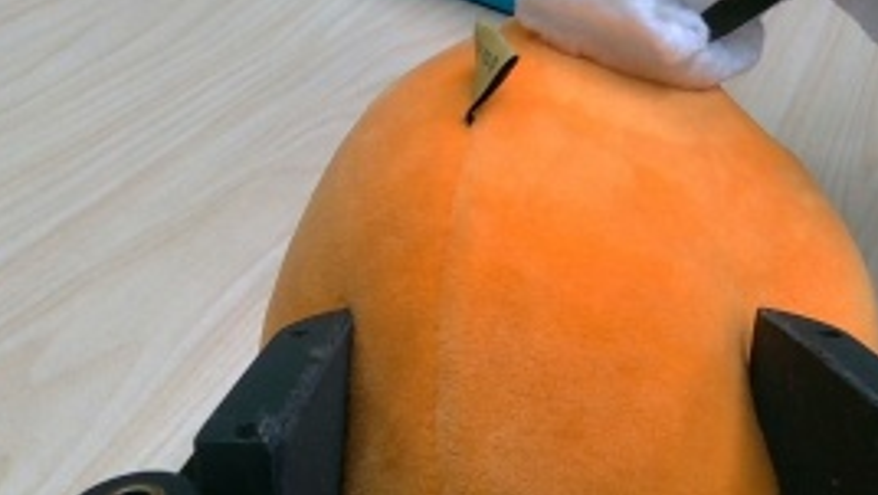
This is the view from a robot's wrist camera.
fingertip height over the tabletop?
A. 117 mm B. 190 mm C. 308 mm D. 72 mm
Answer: D.
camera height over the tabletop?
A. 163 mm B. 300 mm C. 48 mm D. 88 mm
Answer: A.
